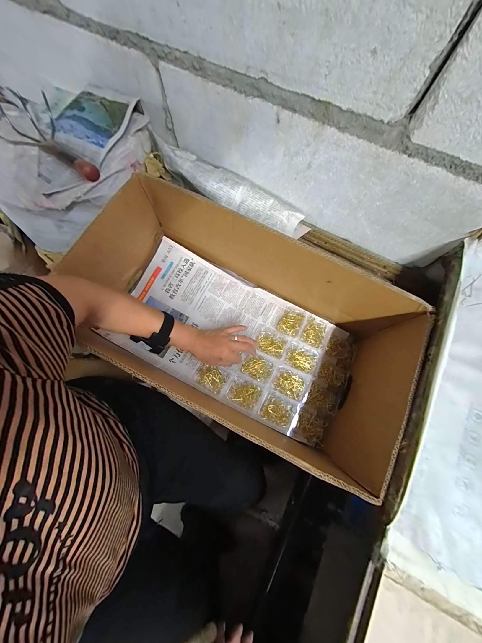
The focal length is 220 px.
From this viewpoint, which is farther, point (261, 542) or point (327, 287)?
point (261, 542)

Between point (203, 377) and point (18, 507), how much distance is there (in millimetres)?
358

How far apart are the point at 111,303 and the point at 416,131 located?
0.489 m

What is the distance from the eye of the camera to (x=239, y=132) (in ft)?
1.342

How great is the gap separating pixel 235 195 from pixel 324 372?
447mm

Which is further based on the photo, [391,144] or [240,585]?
[240,585]

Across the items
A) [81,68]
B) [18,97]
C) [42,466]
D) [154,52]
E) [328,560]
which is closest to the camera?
[42,466]

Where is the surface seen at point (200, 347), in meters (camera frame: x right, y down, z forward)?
(-0.083, 0.054, 0.461)

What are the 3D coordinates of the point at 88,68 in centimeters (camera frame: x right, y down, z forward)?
(-30.3, -50.4, 44.5)

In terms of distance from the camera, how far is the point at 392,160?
1.103ft

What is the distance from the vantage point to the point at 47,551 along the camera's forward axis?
0.195 metres

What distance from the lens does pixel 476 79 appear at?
0.784 feet

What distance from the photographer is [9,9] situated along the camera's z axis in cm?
41.6

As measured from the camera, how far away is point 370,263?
49.1 centimetres

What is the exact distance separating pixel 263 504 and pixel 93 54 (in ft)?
4.526

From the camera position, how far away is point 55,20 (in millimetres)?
397

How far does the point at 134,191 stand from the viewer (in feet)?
1.401

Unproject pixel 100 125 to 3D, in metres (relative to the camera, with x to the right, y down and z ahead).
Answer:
(-0.255, -0.355, 0.406)

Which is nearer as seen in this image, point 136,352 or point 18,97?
point 136,352

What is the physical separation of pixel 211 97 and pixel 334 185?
0.854 ft

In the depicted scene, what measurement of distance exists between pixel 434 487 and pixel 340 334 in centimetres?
34.0

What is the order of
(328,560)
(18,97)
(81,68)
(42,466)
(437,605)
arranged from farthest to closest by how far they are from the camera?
1. (328,560)
2. (18,97)
3. (81,68)
4. (437,605)
5. (42,466)

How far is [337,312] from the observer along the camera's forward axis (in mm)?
540
